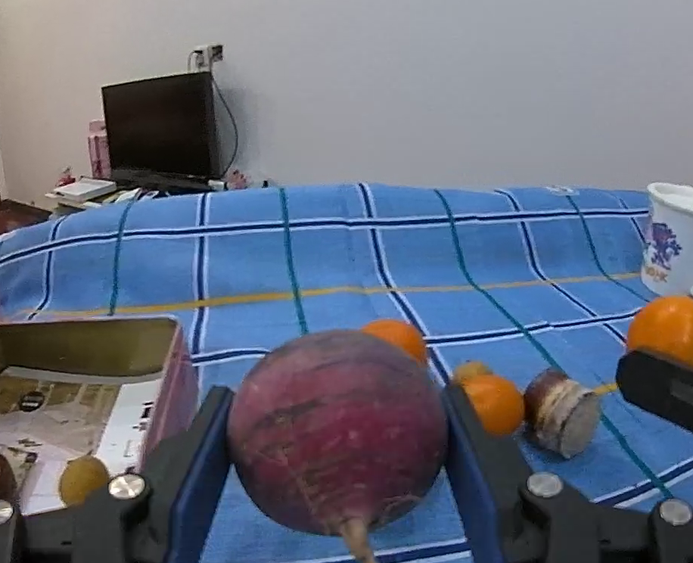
(1) At what distance from the camera does the surface at (85,411) appear, in centimetres? Tell me briefly.
Solution: Depth: 23.8 centimeters.
(2) The surface at (684,191) or the surface at (588,190): which one is nearer the camera? Tell me briefly.
Solution: The nearer one is the surface at (684,191).
(3) Find the difference in distance from the camera, the surface at (350,164) versus the surface at (94,390). Use centimetres. Tell me briefly.
Solution: It's 134.5 centimeters farther away.
(4) The surface at (265,76) and the surface at (588,190): distance, in centimetres? Tell me briefly.
Solution: That's roughly 146.2 centimeters.
(5) Who's closer to the camera, the surface at (265,76) or the surface at (635,205)? Tell me briefly.
Solution: The surface at (635,205) is closer to the camera.
